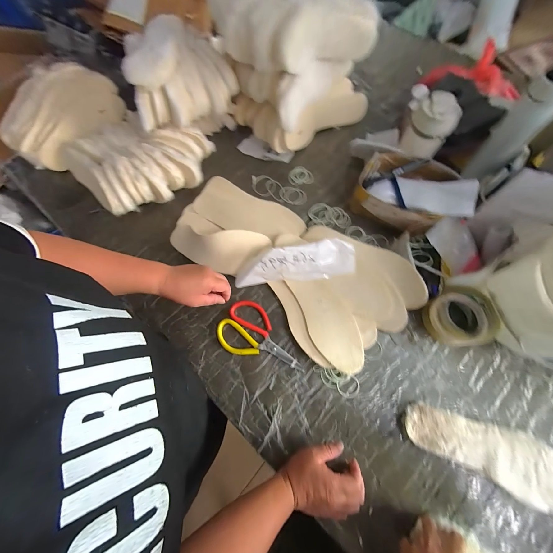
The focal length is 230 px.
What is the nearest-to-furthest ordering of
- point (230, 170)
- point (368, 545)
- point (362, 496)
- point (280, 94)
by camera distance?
point (362, 496) < point (368, 545) < point (280, 94) < point (230, 170)

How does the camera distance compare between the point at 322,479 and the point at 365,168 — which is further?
the point at 365,168

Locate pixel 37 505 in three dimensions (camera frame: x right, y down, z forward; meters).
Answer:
(-0.143, 0.137, 0.140)

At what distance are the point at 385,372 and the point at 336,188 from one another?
43.8 centimetres

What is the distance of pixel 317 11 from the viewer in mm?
436

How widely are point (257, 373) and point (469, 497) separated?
39.7 cm

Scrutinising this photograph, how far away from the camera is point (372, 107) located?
68.6 centimetres

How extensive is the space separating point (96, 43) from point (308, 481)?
1.218m

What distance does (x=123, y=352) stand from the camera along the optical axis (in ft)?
0.717

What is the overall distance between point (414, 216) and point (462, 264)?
0.144m

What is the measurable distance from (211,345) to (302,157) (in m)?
0.535

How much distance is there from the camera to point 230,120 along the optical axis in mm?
646

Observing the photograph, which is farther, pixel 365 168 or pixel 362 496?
pixel 365 168

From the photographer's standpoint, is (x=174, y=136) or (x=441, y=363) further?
(x=174, y=136)

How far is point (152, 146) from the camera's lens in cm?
54.5

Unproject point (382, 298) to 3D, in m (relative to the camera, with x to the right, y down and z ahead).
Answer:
(0.215, 0.044, 0.471)

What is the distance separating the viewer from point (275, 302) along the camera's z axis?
510 millimetres

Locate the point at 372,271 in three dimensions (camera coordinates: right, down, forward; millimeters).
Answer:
(197, -10, 482)

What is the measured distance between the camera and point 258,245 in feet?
1.650

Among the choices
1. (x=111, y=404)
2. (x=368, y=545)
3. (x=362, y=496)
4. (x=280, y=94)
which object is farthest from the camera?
(x=280, y=94)

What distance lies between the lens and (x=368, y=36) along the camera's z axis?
1.620ft

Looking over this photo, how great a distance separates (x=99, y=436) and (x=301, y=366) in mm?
337

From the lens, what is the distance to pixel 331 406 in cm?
43.6
